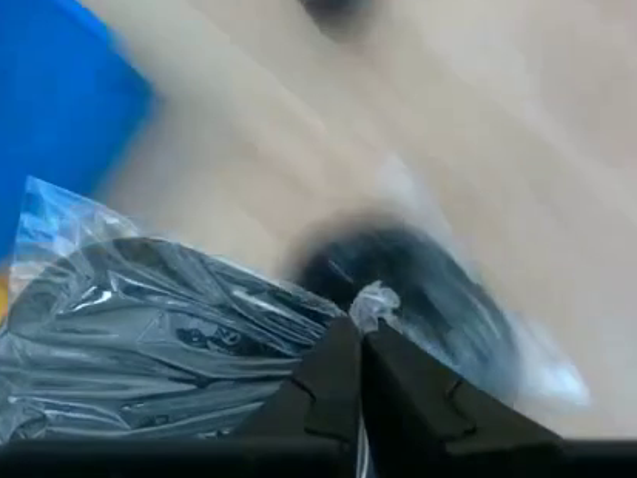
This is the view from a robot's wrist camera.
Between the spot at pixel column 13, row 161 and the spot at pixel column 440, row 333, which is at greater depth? the spot at pixel column 13, row 161
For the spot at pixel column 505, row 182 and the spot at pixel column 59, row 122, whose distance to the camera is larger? the spot at pixel column 59, row 122
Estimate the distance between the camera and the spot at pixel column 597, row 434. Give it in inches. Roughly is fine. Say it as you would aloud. seven inches
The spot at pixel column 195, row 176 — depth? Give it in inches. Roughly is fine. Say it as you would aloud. nine inches
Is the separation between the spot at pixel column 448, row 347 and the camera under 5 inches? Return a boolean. false
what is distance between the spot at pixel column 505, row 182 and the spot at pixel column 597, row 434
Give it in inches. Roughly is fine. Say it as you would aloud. four inches
